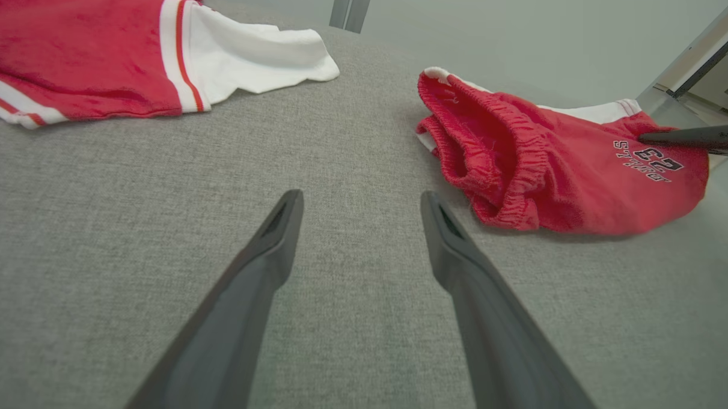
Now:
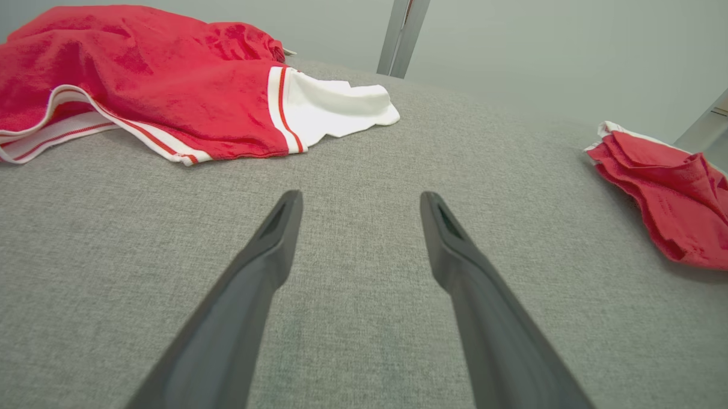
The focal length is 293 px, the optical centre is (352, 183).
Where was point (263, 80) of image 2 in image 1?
[154, 15]
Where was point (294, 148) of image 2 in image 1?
[191, 106]
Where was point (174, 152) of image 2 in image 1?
[15, 110]
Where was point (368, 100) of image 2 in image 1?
[299, 48]
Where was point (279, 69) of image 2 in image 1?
[176, 1]
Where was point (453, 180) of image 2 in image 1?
[396, 148]
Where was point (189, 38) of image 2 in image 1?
out of view
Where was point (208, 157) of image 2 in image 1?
[61, 116]
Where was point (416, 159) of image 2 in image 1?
[355, 122]
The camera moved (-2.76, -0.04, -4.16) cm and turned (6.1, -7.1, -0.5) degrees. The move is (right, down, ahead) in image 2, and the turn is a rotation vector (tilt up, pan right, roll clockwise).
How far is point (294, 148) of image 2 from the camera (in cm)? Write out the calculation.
Same point in image 1: (191, 106)
Lens distortion: small
Without the rotation = (191, 106) rotated by (-6.1, 7.1, 0.5) degrees = (239, 141)
Shift in x = 239 - 294 = -55 px
Pixels from centre = 239 - 352 = -113 px
Depth = (focal length * move right - pixels from centre * move ahead) / shift = (293 * (-2.76) - (-113) * (-4.16)) / (-55) = (-808.68 - 470.08) / (-55) = -1278.76 / (-55) = 23.3 cm
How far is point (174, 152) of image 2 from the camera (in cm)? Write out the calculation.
Same point in image 1: (15, 110)
Lens distortion: too large to triangulate
Estimated depth: about 20.3 cm
